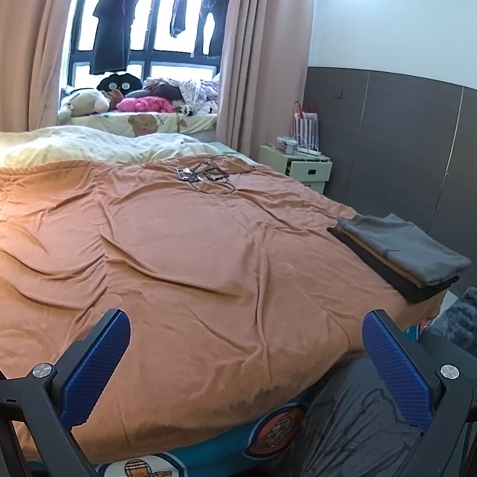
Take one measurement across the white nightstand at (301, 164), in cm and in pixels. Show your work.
Real span ≈ 53.2 cm
Opposite edges: (263, 145), (329, 178)
Apparent span = √((329 − 263)² + (178 − 145)²) = 74 px
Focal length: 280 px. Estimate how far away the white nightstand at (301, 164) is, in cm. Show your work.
Depth = focal length × real span / apparent span = 280 × 53.2 / 74 = 201.3 cm
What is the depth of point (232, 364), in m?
0.361
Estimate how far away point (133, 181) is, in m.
1.000
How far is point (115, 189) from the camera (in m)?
0.924
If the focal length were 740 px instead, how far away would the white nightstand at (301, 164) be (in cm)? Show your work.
Depth = focal length × real span / apparent span = 740 × 53.2 / 74 = 532.0 cm
